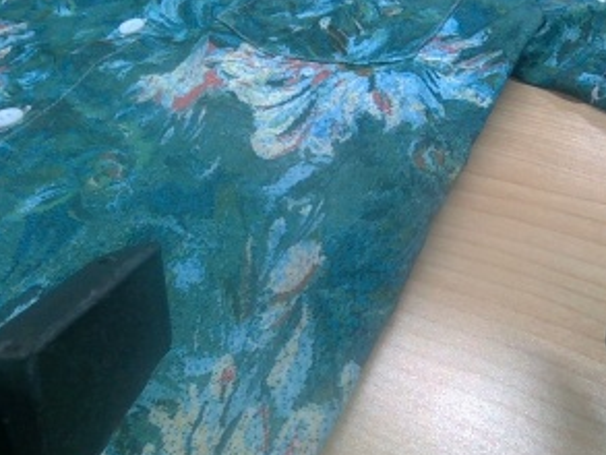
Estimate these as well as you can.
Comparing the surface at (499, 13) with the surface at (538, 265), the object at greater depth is the surface at (499, 13).
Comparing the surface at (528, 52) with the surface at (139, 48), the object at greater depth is the surface at (139, 48).
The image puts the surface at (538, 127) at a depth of 15.6 centimetres.
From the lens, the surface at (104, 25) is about 24.6 centimetres away.
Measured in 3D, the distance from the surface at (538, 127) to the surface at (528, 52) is 3.9 centimetres.
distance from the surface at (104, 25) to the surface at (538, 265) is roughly 24.1 centimetres
